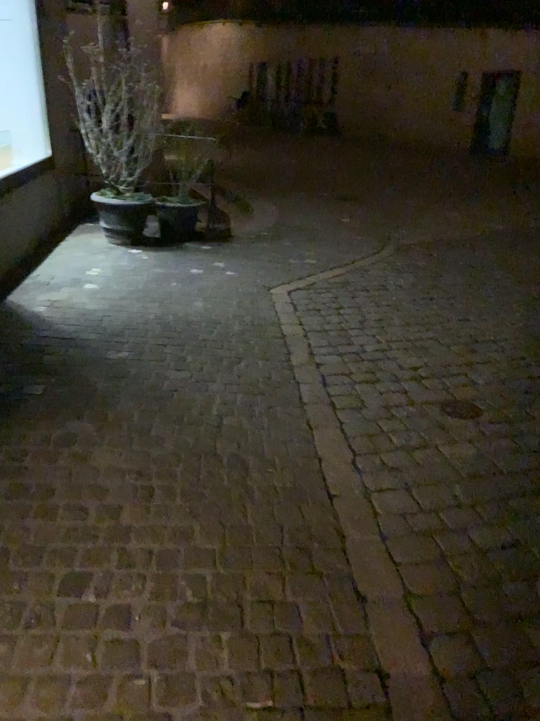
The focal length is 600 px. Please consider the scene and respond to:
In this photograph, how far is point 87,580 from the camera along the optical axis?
5.67ft

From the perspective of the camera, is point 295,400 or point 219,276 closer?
point 295,400

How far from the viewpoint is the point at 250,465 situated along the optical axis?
92.7 inches

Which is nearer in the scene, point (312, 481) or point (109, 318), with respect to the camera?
point (312, 481)

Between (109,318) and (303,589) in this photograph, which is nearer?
(303,589)

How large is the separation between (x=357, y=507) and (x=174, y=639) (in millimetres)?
836

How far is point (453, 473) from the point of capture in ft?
7.81

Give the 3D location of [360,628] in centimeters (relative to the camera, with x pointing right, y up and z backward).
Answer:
(25, -77, -166)

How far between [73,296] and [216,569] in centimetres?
269

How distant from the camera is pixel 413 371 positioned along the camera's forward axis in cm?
328

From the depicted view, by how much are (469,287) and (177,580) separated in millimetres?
3769

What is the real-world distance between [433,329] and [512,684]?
262 centimetres

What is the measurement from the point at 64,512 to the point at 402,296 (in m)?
3.23

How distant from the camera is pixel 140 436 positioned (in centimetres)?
246

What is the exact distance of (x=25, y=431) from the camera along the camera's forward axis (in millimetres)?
2410

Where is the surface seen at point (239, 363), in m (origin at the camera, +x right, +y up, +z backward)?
(-0.16, -0.06, -3.23)

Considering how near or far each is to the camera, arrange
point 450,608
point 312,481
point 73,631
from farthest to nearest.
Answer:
point 312,481, point 450,608, point 73,631

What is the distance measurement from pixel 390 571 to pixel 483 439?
995 millimetres

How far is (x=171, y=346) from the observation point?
335 cm

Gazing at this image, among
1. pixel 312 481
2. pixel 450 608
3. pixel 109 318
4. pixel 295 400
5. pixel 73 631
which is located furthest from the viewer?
pixel 109 318

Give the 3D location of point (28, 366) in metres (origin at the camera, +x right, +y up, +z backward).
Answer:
(-1.19, -0.07, -2.96)

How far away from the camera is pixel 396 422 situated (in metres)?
2.75

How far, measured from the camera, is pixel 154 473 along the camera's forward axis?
7.34 feet
